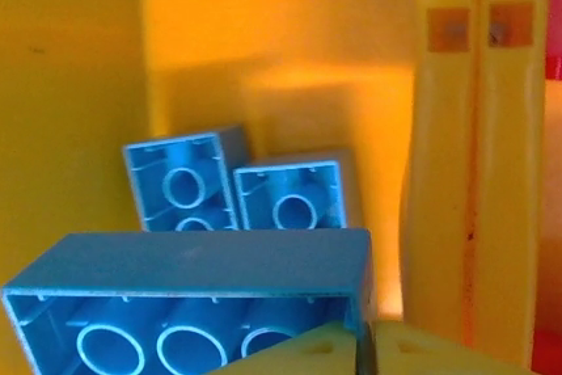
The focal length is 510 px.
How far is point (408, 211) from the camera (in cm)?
8.9
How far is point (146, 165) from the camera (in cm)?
15.8
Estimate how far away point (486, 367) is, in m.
0.071
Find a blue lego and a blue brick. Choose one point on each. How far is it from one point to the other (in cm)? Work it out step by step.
Blue lego: pixel (122, 316), depth ≈ 9.3 cm
Blue brick: pixel (296, 192), depth ≈ 15.2 cm
Difference across the image ≈ 3.1 cm
Depth difference = 15.2 - 9.3 = 5.9 cm
Distance = sqrt(difference across the image^2 + depth difference^2) = sqrt(3.1^2 + 5.9^2) = 6.7 cm
